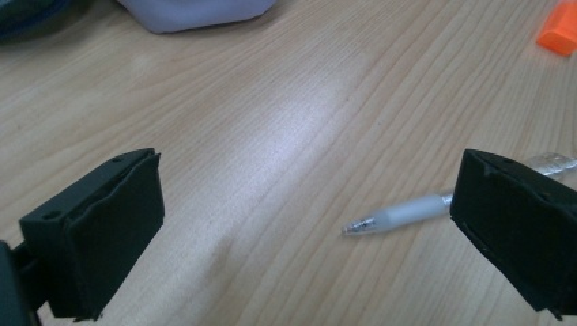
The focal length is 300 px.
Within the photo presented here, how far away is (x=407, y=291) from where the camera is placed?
14.3 centimetres

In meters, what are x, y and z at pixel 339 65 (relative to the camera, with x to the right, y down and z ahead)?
(0.034, -0.065, 0.197)

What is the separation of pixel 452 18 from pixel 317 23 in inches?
4.14

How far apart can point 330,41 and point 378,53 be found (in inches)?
1.38

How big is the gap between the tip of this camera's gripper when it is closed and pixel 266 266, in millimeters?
56

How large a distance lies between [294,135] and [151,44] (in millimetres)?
115

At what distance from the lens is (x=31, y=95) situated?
173 millimetres

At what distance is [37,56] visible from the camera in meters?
0.18

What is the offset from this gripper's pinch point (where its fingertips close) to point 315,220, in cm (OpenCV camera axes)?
(0.4, 2.3, 4.1)

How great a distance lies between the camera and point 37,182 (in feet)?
0.50

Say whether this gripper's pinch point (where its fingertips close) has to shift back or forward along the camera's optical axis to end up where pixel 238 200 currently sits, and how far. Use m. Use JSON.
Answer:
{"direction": "forward", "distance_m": 0.043}

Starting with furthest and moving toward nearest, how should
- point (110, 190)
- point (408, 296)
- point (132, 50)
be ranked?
point (132, 50) > point (408, 296) > point (110, 190)

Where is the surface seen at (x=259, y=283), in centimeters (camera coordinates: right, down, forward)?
(-1.4, 5.7, 14.0)

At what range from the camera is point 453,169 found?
0.562 ft

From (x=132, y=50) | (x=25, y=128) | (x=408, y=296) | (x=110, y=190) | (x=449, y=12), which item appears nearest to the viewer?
(x=110, y=190)

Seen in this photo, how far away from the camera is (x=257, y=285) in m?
0.14

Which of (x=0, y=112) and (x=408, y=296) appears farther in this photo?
(x=0, y=112)

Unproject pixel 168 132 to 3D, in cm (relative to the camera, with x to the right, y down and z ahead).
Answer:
(-6.9, -1.8, 16.9)

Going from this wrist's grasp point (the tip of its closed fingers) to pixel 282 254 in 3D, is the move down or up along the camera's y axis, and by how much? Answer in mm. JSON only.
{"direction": "down", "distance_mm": 38}

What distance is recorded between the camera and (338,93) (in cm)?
18.8

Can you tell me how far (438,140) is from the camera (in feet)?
0.59

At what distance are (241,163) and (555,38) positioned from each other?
238 millimetres

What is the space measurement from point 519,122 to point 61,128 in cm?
27.7

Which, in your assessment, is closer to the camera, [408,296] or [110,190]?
[110,190]

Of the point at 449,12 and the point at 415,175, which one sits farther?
the point at 449,12

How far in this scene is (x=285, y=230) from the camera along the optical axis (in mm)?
151

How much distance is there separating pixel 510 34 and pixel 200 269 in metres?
0.27
